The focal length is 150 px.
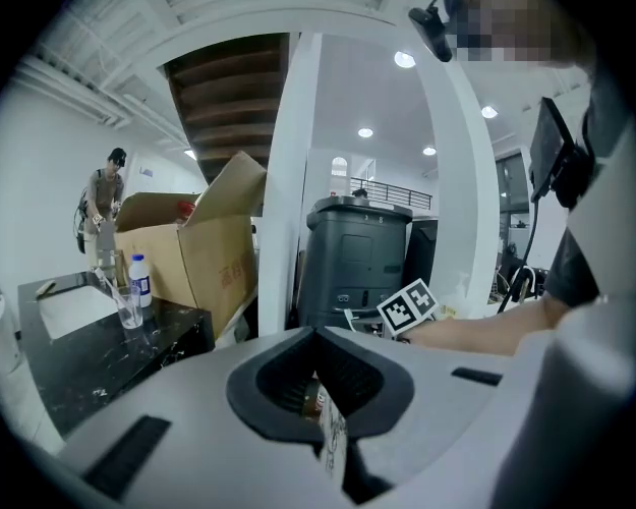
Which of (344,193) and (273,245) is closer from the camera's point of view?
(273,245)

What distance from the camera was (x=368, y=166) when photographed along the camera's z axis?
476.1 centimetres

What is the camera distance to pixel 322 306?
0.772m

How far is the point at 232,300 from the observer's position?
0.629 meters

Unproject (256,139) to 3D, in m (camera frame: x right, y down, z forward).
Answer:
(-0.734, -1.394, 1.524)

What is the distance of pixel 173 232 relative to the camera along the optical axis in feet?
1.149

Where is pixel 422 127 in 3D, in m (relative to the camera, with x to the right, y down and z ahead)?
(2.932, -3.516, 3.036)

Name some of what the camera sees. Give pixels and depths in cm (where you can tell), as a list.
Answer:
- clear glass cup (127, 306)
- small white bottle (140, 280)
- cardboard box (188, 256): 39.6 cm

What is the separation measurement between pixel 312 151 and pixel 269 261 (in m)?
1.715

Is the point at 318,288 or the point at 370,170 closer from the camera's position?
the point at 318,288

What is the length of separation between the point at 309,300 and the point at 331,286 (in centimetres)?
15.8

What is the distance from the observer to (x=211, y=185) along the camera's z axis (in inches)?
12.72

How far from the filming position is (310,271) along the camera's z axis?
0.825 m

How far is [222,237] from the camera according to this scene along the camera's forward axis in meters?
0.565

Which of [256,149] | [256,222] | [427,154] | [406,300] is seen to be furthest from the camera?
[427,154]

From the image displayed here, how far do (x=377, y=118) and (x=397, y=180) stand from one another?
2351mm

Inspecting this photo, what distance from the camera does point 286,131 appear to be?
1.898 ft

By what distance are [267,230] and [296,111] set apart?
60.1 centimetres
